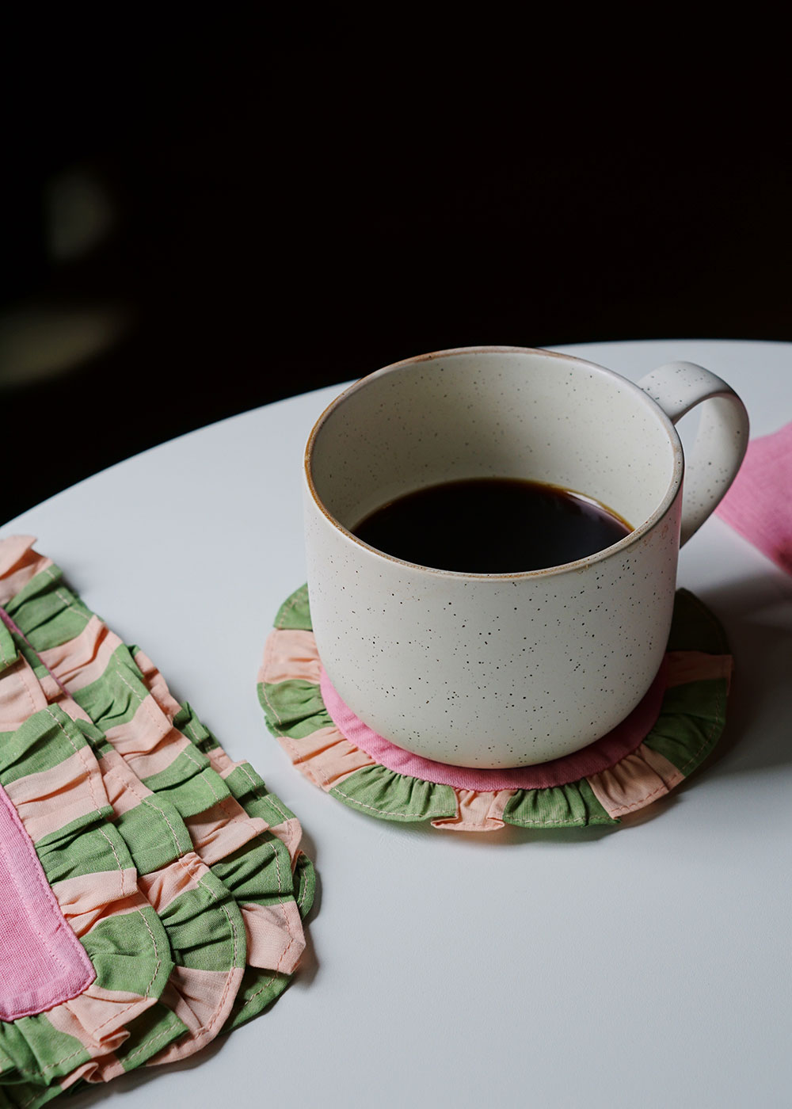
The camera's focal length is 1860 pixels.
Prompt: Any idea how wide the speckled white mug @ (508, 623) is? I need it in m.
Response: roughly 0.104 m

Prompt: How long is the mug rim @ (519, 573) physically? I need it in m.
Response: roughly 0.091 m

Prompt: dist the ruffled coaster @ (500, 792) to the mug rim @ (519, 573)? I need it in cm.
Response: roughly 6.8 cm

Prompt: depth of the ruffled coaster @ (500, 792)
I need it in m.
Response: roughly 0.473 m

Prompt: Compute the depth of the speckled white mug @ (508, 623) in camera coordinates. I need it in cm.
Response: roughly 43.2 cm

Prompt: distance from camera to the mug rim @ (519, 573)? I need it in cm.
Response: roughly 43.6 cm

